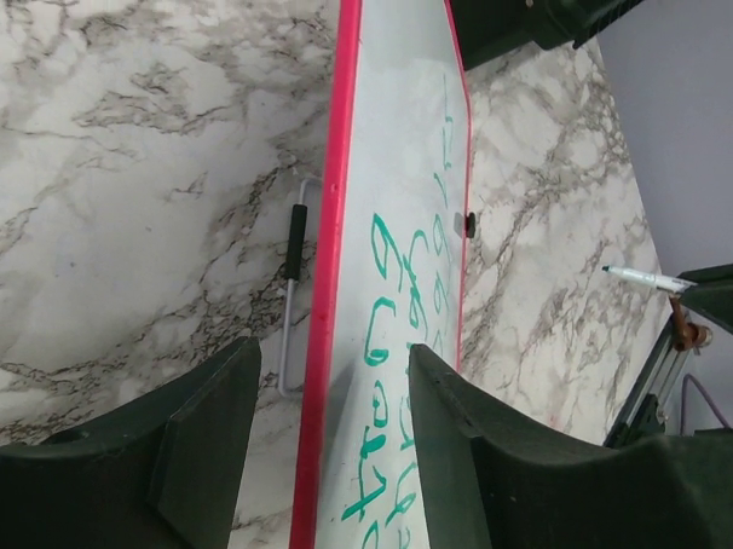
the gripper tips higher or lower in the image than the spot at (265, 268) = lower
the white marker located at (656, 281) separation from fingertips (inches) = 10
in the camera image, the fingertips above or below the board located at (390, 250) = below
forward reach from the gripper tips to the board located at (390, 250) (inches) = 2
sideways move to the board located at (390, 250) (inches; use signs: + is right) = 1
